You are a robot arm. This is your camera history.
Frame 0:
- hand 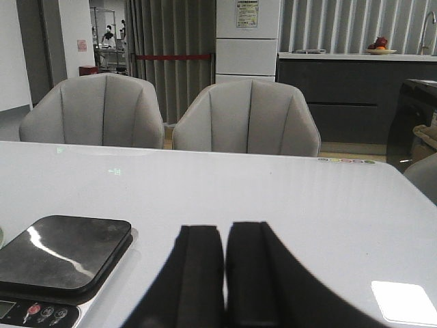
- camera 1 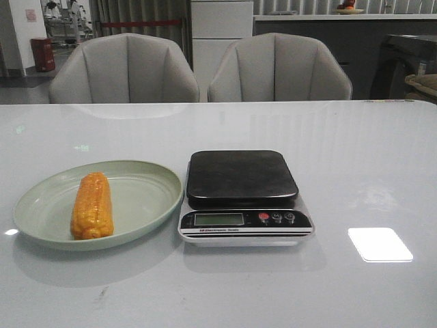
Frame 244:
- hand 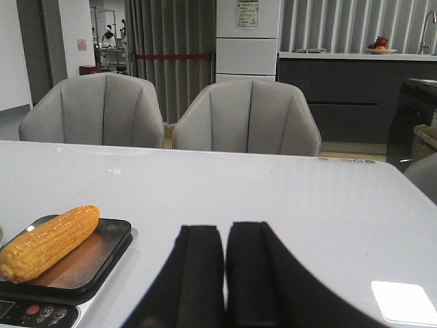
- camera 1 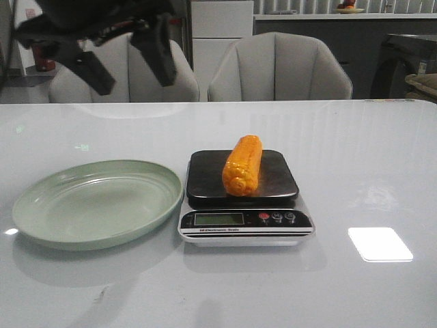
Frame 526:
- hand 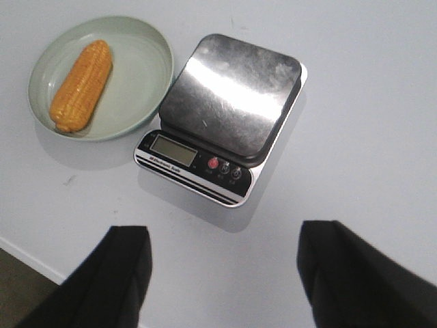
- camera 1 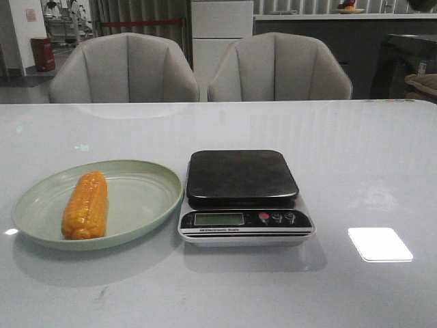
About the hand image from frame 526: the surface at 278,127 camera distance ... 15 in
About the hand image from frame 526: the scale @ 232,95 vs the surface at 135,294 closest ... The surface at 135,294
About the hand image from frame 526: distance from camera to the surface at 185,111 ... 16 in
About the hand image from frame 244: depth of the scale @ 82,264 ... 15 in
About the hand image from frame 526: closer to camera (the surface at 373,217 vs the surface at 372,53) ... The surface at 373,217
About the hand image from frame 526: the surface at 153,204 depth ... 15 in
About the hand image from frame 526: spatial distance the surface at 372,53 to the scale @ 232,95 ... 8 in
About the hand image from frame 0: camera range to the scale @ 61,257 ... 16 in
